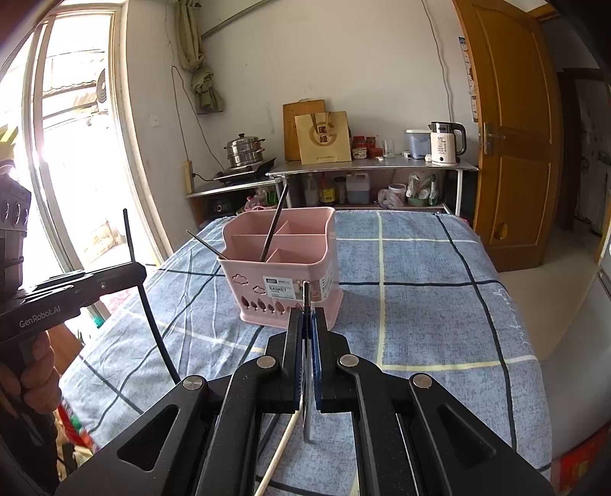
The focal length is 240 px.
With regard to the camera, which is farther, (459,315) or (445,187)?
(445,187)

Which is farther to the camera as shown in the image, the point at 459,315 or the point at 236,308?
the point at 236,308

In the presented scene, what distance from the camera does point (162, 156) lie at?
3.983ft

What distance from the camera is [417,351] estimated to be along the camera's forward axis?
24.1 cm

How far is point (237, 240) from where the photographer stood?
322 mm

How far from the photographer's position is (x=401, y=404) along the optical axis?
0.061m

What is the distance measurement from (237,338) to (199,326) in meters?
0.077

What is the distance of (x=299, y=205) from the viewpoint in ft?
5.069

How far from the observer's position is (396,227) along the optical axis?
0.518 meters

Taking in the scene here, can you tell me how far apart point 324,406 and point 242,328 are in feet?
0.931

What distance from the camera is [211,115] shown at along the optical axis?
1.557m

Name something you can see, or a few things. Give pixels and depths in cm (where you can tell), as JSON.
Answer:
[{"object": "pink basket", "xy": [282, 263]}, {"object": "table", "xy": [420, 305], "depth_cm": 30.1}, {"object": "metal chopstick", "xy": [305, 301]}]

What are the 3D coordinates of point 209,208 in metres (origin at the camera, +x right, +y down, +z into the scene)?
(-0.699, -0.350, 1.616)

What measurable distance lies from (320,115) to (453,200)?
0.966 metres

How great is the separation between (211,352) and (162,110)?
62.59 inches

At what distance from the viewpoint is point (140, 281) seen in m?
0.148

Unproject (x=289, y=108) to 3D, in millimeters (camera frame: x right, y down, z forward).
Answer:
(-100, -1045, 1426)

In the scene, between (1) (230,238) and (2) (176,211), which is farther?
(2) (176,211)
